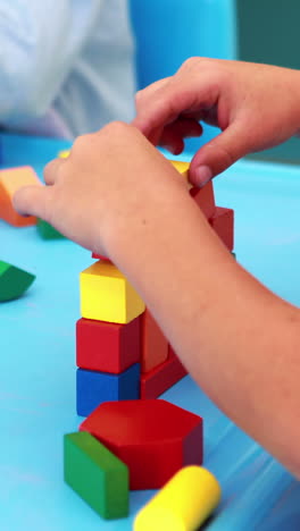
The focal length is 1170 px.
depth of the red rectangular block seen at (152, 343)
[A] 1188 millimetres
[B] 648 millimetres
B
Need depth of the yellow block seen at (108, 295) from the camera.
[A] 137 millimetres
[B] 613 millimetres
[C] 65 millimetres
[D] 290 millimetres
B
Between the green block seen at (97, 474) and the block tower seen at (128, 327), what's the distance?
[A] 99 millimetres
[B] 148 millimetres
A
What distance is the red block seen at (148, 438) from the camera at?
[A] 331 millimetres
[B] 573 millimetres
B
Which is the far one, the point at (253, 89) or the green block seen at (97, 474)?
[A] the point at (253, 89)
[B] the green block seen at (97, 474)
A
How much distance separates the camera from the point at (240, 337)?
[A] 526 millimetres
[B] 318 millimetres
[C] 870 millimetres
A
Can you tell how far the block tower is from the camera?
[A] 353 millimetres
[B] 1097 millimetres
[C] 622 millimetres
C
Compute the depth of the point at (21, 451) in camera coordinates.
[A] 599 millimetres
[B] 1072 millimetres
A
